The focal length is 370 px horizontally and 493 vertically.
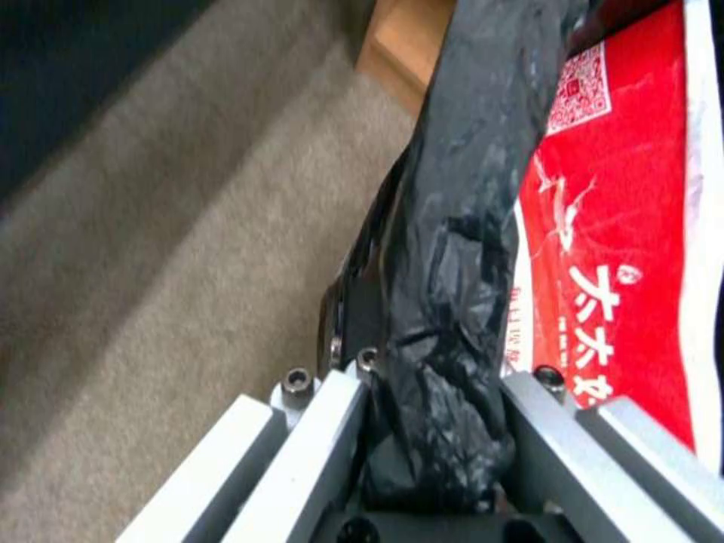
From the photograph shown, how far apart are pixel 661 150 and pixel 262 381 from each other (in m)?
0.428

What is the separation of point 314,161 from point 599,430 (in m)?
0.536

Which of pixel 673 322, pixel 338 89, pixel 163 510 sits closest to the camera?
pixel 163 510

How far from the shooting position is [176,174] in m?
0.501

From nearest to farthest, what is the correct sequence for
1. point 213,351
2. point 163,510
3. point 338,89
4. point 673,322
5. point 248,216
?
point 163,510, point 673,322, point 213,351, point 248,216, point 338,89

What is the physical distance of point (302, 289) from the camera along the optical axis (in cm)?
51.6

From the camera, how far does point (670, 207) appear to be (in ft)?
0.460

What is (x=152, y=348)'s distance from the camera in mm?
436

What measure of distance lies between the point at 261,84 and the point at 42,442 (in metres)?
0.442

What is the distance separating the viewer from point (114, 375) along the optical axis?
0.417 meters

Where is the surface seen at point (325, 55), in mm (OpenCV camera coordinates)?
(-62, -279, 636)

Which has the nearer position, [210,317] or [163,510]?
[163,510]

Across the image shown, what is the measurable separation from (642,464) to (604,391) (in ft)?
0.312

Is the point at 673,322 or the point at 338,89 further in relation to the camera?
the point at 338,89

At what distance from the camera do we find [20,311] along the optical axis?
0.405 meters

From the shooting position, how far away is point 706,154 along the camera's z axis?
0.445ft

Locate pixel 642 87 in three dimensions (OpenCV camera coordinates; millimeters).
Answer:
(118, -58, 153)

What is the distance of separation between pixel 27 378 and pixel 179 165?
25.0 centimetres

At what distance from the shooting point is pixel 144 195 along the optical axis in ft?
1.574

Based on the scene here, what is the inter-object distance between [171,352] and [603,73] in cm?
45.9

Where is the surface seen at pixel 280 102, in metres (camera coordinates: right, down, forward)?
(-0.127, -0.199, 0.584)

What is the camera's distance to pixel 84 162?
0.466 meters

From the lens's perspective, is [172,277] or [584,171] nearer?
[584,171]
